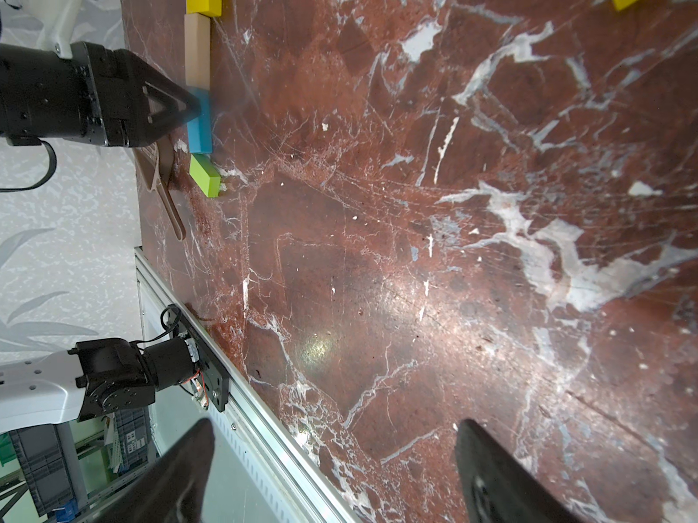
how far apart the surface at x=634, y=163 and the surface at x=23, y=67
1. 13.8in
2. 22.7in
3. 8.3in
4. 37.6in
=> 1.
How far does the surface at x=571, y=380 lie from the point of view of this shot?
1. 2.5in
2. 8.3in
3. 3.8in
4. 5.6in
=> 4.
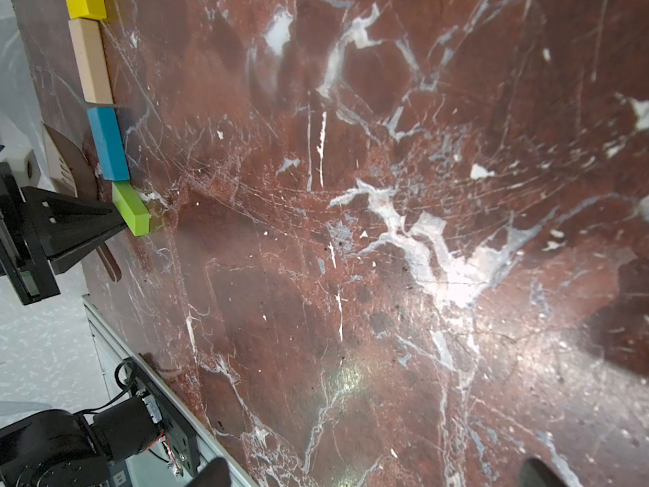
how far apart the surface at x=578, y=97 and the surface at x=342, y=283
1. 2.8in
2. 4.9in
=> 2.
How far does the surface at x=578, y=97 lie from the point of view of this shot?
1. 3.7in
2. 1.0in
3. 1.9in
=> 1.
